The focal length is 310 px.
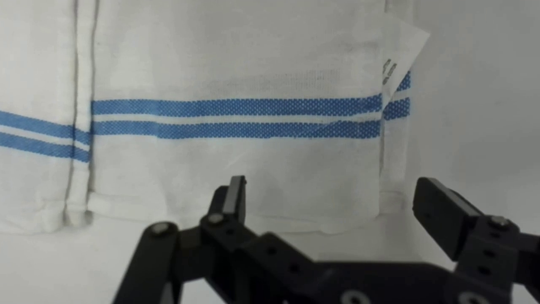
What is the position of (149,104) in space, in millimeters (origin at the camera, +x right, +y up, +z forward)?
(-79, 32, 202)

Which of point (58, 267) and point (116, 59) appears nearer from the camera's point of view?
point (116, 59)

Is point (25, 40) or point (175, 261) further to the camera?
point (25, 40)

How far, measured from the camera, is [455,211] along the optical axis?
12.8cm

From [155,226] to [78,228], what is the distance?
0.192 m

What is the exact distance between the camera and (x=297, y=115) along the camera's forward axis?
0.180m

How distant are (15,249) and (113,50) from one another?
0.723ft

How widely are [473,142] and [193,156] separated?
16.3 cm

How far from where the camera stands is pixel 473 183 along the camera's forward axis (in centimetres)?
17.0

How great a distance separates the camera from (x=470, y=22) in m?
0.149

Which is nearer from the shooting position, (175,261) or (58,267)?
(175,261)

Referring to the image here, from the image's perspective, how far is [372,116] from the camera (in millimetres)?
168

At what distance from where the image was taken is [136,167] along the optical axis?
0.218 meters

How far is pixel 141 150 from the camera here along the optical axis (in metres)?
0.213

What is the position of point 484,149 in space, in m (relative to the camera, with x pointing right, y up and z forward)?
(0.113, 0.002, 0.164)

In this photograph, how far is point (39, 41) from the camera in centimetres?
20.5

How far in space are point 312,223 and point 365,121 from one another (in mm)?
73

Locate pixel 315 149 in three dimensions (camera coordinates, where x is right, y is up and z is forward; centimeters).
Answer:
(2.6, 0.2, 18.3)

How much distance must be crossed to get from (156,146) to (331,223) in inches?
4.98

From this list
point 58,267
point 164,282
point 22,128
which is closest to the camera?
point 164,282

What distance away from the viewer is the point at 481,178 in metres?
0.168

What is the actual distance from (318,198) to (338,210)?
0.014 metres

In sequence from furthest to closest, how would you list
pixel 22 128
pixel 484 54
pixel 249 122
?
1. pixel 22 128
2. pixel 249 122
3. pixel 484 54
